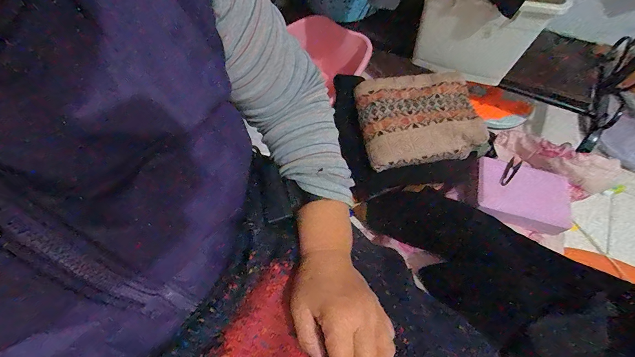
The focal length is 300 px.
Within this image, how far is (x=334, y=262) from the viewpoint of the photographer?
31.4cm

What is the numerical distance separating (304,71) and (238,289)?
24.4 cm

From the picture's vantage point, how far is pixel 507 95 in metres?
0.969

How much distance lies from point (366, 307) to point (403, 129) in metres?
0.492

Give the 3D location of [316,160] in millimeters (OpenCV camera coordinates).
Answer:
(-2, -20, 336)

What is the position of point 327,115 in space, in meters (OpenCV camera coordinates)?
(0.012, -0.076, 0.361)

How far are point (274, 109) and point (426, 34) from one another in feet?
2.419

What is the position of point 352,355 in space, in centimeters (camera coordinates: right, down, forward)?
(3.1, 15.7, 26.4)

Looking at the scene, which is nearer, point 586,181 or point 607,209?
point 586,181

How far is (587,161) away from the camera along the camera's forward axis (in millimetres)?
813

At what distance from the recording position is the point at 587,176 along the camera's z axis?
0.819 metres

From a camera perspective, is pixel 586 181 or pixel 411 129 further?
pixel 586 181

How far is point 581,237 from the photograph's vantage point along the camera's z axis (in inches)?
34.92

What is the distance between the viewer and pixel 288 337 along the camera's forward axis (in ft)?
1.029

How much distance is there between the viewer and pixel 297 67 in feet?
1.063

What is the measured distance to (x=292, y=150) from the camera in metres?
0.348

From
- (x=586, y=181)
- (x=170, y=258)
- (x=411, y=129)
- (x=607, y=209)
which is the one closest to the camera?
(x=170, y=258)

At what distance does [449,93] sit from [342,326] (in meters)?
0.642

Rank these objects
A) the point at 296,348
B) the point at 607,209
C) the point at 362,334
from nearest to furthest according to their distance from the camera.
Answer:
the point at 362,334
the point at 296,348
the point at 607,209

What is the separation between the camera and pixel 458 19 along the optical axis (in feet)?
2.511

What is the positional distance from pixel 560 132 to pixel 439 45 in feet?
1.973

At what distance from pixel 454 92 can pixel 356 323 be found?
64.3 centimetres

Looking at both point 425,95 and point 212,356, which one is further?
point 425,95
